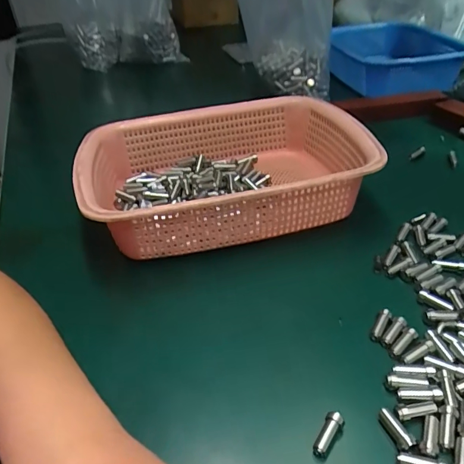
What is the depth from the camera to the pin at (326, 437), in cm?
25.9
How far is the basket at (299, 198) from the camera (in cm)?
49.3
